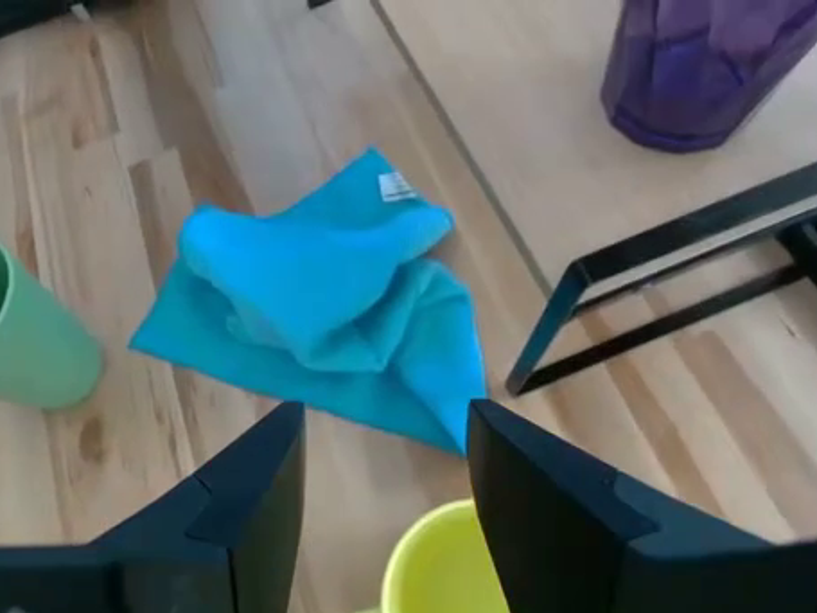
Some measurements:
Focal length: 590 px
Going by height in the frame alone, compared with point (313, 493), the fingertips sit higher.
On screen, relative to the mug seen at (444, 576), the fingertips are higher.
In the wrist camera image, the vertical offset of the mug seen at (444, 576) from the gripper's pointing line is 0.155 m down.
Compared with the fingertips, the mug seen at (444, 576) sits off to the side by 0.040 m right.
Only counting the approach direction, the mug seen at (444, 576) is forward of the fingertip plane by 0.123 m.
